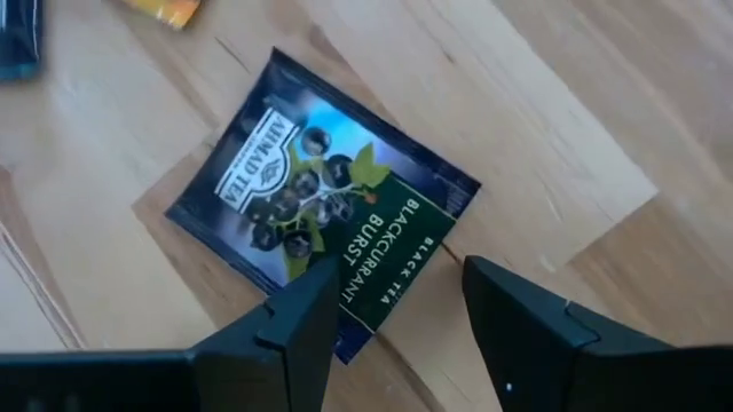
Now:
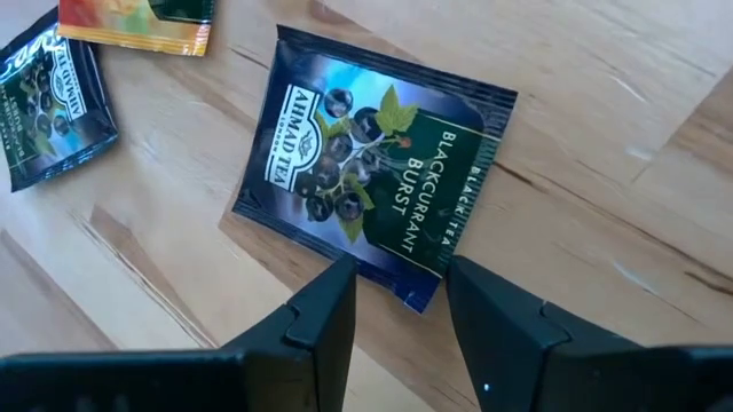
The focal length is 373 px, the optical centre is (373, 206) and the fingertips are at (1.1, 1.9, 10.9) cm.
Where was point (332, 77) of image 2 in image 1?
[316, 114]
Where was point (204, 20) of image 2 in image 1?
out of view
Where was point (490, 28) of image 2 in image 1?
[464, 119]
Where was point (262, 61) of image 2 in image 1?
[245, 63]
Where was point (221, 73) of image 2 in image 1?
[193, 54]
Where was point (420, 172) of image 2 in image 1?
[379, 229]
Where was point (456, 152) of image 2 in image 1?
[415, 220]
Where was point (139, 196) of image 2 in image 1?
[39, 140]
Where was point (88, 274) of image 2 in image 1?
out of view
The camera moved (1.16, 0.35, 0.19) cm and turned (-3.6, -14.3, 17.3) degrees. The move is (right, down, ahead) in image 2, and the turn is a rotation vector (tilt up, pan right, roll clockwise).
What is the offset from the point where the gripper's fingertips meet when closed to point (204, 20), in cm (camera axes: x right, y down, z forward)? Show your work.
Same point in image 1: out of view, so can't triangulate
Depth ≈ 12.6 cm
Right of the camera = (x − centre x) × depth / focal length = (204 − 373) × 12.6 / 373 = -5.7 cm
Down from the camera = (y − centre y) × depth / focal length = (20 − 206) × 12.6 / 373 = -6.3 cm
From the fingertips = (right, down, depth) − fingertips = (-5.7, -6.3, 12.6) − (1.1, 1.9, 10.9) = (-6.8, -8.2, 1.7) cm
If I closed now, would that point be between the fingertips? no
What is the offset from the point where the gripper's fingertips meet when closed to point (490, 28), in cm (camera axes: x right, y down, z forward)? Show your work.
Same point in image 1: (464, 119)
Lens distortion: small
Without the rotation = (464, 119) rotated by (3.6, 14.3, -17.3) degrees = (534, 44)
Parallax in x = 534 − 490 = 44 px
Pixels from centre = 534 − 373 = 161 px
Depth = (focal length × move right − pixels from centre × move ahead) / parallax = (373 × 1.16 − 161 × 0.19) / 44 = (432.68 − 30.59) / 44 = 402.09 / 44 = 9.1 cm
Right of the camera = (x − centre x) × depth / focal length = (490 − 373) × 9.1 / 373 = 2.9 cm
Down from the camera = (y − centre y) × depth / focal length = (28 − 206) × 9.1 / 373 = -4.3 cm
From the fingertips = (right, down, depth) − fingertips = (2.9, -4.3, 9.1) − (1.1, 1.9, 10.9) = (1.8, -6.2, -1.8) cm
If I closed now, would that point be between the fingertips? no
